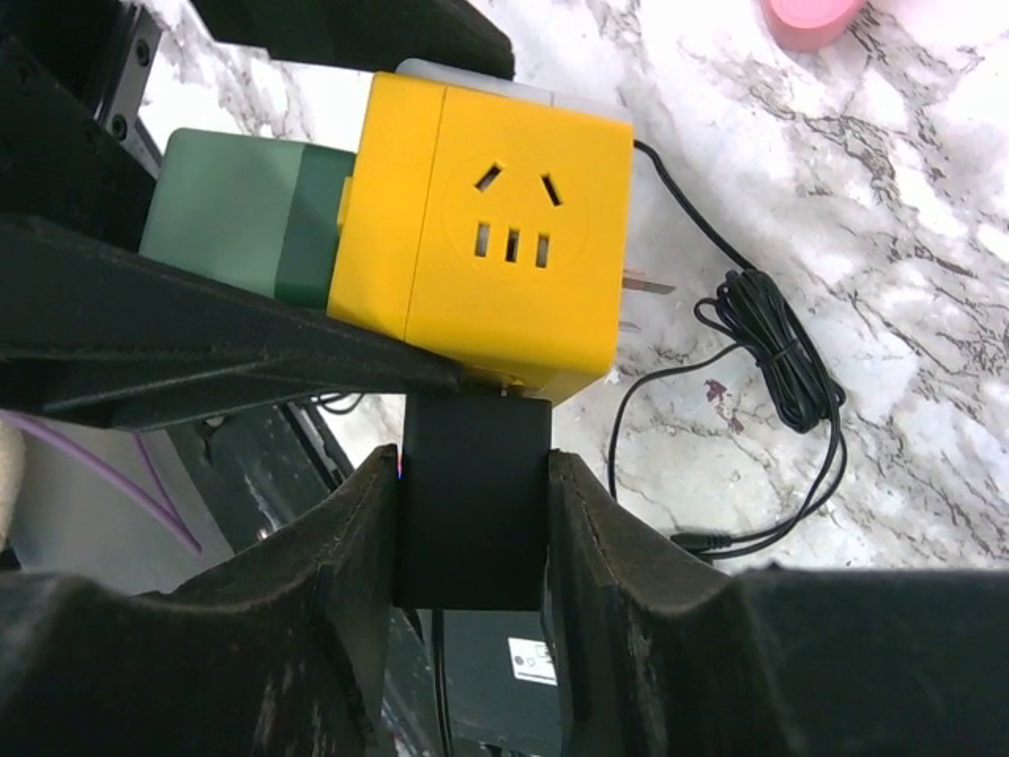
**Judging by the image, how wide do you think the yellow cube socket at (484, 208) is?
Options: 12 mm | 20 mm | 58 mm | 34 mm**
58 mm

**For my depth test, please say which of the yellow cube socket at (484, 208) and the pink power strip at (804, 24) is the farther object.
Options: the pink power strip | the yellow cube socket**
the pink power strip

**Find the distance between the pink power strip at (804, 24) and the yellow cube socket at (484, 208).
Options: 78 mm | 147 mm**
147 mm

